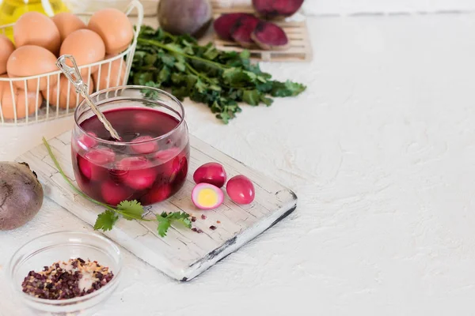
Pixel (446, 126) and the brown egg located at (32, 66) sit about 18.4 inches from each other.
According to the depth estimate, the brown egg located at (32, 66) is 42.2 inches from the camera.
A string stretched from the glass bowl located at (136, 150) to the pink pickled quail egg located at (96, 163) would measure 1.6 inches.
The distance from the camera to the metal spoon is 37.8 inches.
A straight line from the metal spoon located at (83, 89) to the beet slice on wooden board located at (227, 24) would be 15.7 inches long.
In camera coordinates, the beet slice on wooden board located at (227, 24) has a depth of 52.0 inches.
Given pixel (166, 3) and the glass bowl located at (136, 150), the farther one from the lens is pixel (166, 3).
